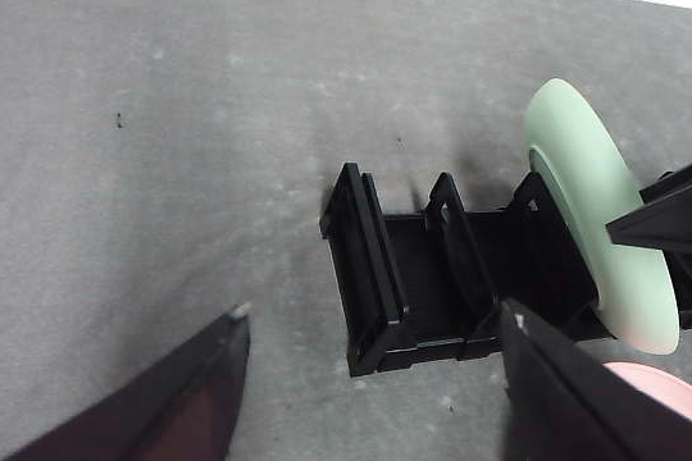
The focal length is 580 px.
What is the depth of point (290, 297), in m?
0.41
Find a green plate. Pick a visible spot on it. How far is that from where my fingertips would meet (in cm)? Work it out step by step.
Where the fingertips would meet: pixel (381, 320), depth ≈ 12.3 cm
Green plate: pixel (591, 206), depth ≈ 33.7 cm
Ahead = object depth − fingertip depth = 33.7 − 12.3 = 21.4 cm
Right of the fingertips ≈ 12.3 cm
Down from the fingertips ≈ -1.5 cm
Total distance = √(ahead² + right² + down²) = √(21.4² + 12.3² + (-1.5)²) = 24.7 cm
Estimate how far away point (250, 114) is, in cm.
50.5
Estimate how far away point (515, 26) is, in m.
0.72
